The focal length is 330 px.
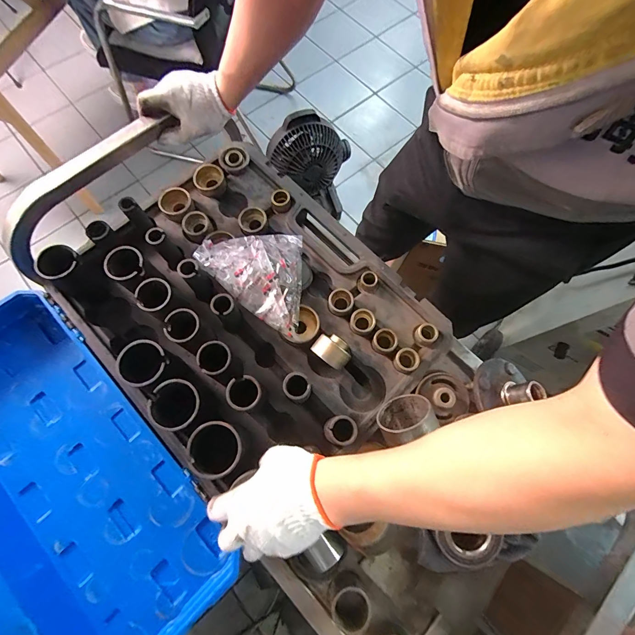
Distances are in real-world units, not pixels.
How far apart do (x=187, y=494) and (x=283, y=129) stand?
1.124m

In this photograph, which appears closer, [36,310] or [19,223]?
[19,223]

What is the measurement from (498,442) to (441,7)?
11.62 inches

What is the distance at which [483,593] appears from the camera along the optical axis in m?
0.447

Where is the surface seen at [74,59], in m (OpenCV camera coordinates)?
(-1.460, -1.548, 2.000)

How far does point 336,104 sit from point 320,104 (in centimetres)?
8.5

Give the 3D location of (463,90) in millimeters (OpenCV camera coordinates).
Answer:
(80, -125, 184)

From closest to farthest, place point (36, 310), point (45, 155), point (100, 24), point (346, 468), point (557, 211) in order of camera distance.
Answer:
1. point (346, 468)
2. point (557, 211)
3. point (36, 310)
4. point (100, 24)
5. point (45, 155)

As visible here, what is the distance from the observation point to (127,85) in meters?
1.512

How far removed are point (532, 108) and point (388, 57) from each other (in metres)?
2.278

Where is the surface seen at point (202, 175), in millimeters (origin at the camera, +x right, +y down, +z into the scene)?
(-202, -251, 586)

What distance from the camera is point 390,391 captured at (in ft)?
1.604

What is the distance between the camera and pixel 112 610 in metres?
0.436

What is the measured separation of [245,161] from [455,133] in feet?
1.531

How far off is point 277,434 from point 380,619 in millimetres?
277

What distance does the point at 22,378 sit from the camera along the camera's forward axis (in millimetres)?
533

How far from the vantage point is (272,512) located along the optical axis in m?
0.320

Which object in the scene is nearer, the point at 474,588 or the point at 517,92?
the point at 517,92

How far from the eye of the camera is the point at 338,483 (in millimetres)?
297

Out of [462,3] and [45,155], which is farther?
[45,155]

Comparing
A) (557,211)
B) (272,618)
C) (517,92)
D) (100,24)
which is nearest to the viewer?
(517,92)

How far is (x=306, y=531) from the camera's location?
1.023 ft

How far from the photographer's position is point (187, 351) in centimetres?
54.4
